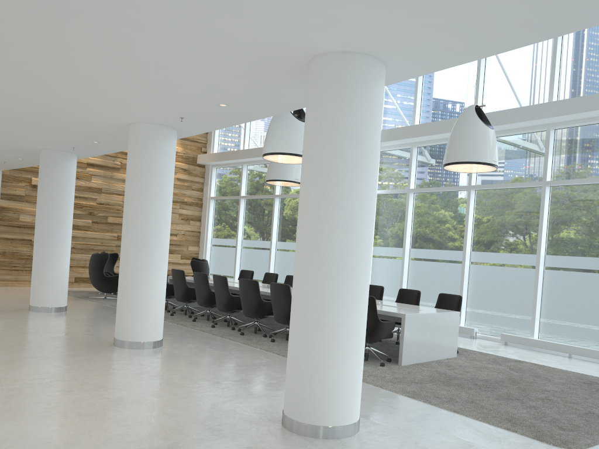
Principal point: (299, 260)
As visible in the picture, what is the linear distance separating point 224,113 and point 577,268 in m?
7.06

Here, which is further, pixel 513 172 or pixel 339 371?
pixel 513 172

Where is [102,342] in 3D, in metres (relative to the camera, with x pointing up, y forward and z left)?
(-1.17, 7.41, 2.81)

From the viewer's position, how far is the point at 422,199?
479 inches

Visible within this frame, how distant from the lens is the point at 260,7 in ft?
11.5

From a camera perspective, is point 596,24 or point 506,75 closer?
point 596,24

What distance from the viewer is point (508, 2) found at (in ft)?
10.5

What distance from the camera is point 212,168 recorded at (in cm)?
1770

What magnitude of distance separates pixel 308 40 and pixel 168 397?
135 inches

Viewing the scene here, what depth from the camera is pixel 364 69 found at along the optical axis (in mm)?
4148

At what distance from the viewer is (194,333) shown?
28.7 feet

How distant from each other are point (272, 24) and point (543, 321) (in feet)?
27.4

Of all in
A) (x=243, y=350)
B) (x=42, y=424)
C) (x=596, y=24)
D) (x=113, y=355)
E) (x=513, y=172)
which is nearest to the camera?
(x=596, y=24)

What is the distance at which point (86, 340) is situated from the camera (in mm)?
7457

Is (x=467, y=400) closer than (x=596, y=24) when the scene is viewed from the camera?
No

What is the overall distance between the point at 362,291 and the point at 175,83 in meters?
2.89

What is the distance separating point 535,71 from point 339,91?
25.9ft

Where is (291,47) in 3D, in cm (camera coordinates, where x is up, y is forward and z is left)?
(170, 412, 7)

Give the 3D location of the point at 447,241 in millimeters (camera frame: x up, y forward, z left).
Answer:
(431, 11598, -3315)

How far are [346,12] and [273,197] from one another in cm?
1239

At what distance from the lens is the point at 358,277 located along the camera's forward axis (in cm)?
422

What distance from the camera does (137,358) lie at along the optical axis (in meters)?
6.57

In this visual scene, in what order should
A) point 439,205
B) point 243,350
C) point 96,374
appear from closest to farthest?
point 96,374 → point 243,350 → point 439,205
